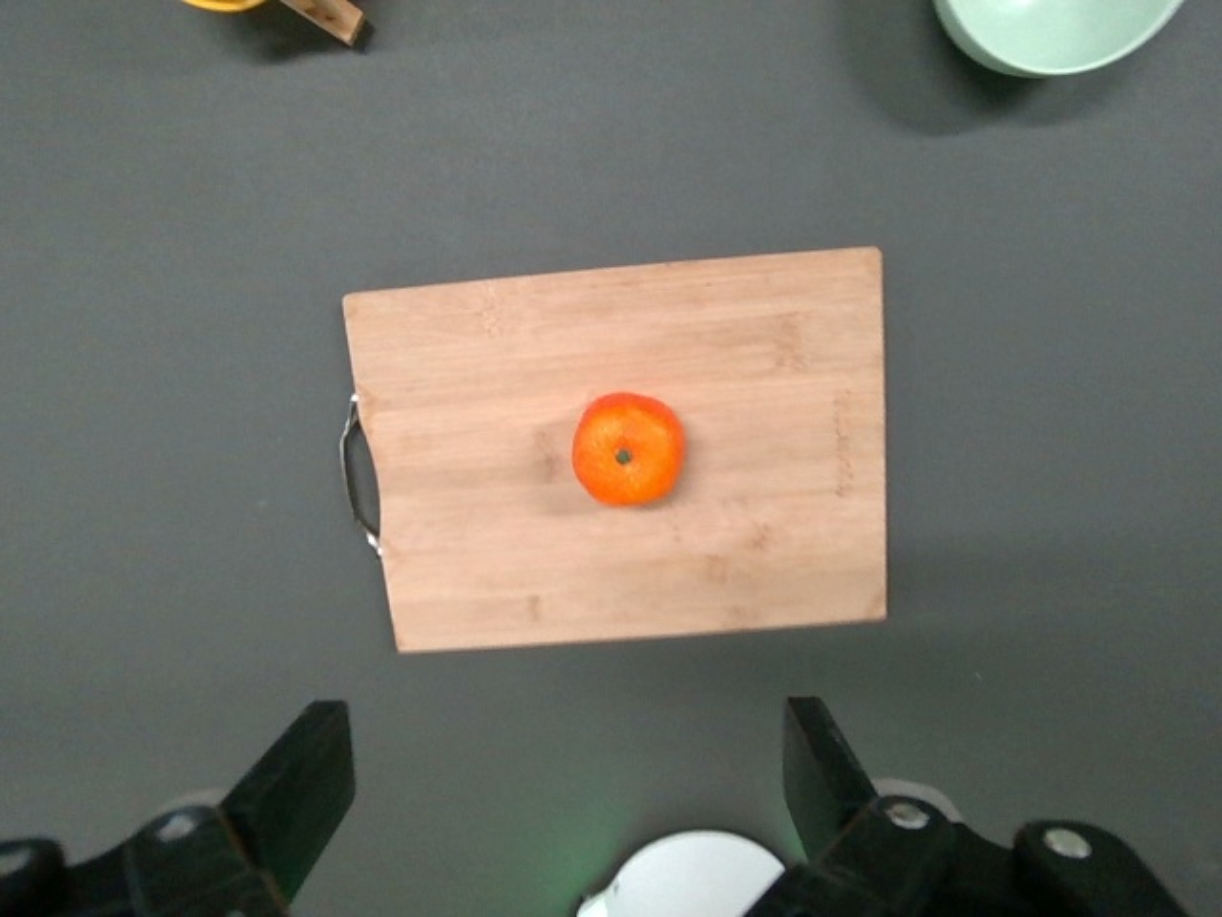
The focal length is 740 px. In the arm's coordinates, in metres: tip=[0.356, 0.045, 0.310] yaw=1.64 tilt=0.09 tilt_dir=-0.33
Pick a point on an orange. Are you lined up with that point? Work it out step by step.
Orange: at (629, 449)
Spot straight below the gripper: (615, 497)
Offset right in the picture ~ 0.008 m
Offset up in the picture ~ 0.028 m
Picture right, in the arm's axes = (cos(yaw), sin(yaw)) = (cos(1.64), sin(1.64)) = (-0.069, 0.998)
Picture up, in the arm's axes = (-sin(yaw), cos(yaw)) = (-0.998, -0.069)
Move = offset right * picture right + offset up * picture up = 0.008 * (-0.069, 0.998) + 0.028 * (-0.998, -0.069) = (-0.028, 0.006) m
Target = tip + move = (0.356, 0.045) + (-0.028, 0.006) = (0.328, 0.051) m
Length of the move = sqrt((-0.028)**2 + 0.006**2) = 0.029 m
Lined up (within 0.02 m)? 0.029 >= 0.02, so no
